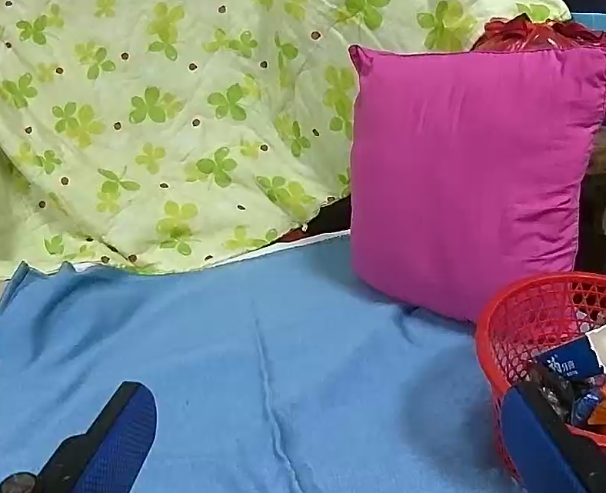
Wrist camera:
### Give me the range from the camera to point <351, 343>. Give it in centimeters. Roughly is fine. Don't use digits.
sixty-two centimetres

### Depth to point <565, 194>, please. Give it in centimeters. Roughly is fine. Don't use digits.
forty-six centimetres

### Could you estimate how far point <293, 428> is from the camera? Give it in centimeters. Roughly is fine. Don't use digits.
forty-nine centimetres

